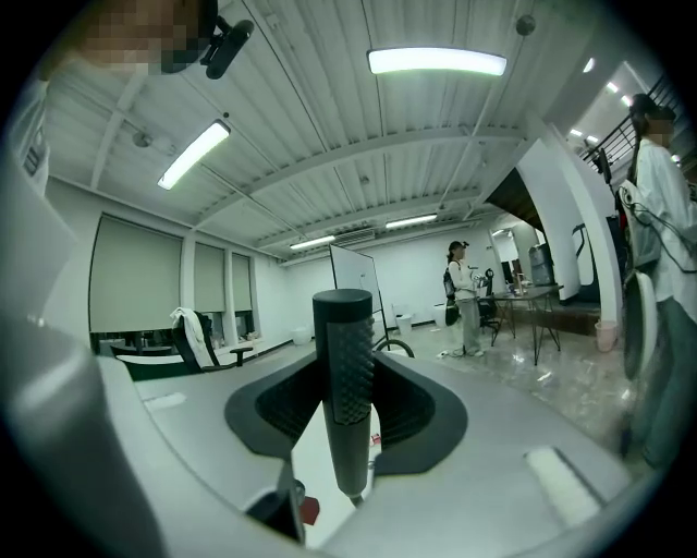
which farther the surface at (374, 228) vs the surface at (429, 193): The surface at (374, 228)
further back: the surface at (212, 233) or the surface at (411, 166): The surface at (212, 233)
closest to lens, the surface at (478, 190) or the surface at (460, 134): The surface at (460, 134)
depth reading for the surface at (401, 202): 10.8 feet
